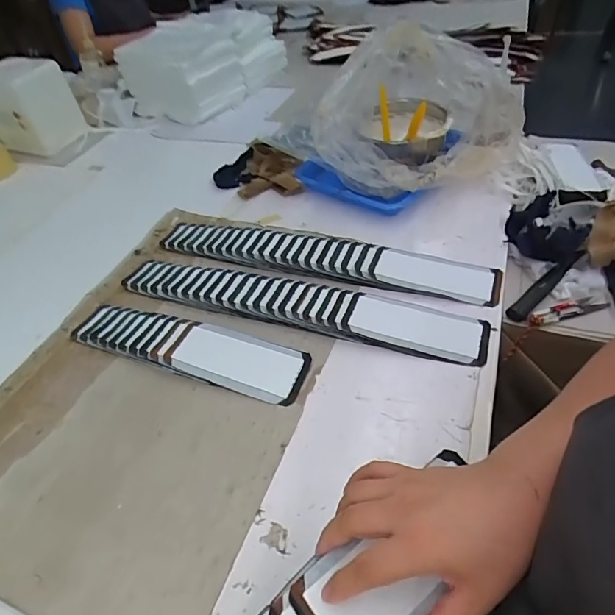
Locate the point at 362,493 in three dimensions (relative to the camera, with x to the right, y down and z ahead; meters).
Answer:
(0.038, 0.129, 0.305)

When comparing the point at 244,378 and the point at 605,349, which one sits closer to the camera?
the point at 605,349

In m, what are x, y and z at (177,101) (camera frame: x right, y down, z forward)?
(-0.301, -0.478, 1.017)

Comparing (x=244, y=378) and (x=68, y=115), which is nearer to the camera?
(x=244, y=378)

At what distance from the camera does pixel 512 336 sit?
0.549 meters

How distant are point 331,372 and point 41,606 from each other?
1.079 feet

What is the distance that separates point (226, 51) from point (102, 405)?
37.34 inches

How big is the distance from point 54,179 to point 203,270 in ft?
1.832

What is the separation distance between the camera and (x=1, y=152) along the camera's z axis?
3.048 feet

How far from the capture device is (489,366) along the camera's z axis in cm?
47.8

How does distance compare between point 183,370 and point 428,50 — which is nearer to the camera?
point 183,370

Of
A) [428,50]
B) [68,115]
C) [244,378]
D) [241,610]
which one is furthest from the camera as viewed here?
[68,115]

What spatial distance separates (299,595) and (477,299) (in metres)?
0.390

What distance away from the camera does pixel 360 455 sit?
42.5 centimetres

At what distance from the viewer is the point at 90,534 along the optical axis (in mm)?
400

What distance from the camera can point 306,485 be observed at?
1.339 feet

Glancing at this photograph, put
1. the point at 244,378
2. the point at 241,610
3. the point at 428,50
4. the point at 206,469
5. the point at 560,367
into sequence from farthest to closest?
1. the point at 428,50
2. the point at 560,367
3. the point at 244,378
4. the point at 206,469
5. the point at 241,610

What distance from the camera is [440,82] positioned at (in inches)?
29.98

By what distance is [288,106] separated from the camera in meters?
1.158

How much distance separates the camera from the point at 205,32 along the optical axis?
3.758ft

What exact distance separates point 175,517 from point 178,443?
0.076m

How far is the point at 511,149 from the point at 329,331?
1.510 ft

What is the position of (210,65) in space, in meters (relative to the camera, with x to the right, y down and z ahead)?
(-0.248, -0.617, 1.118)
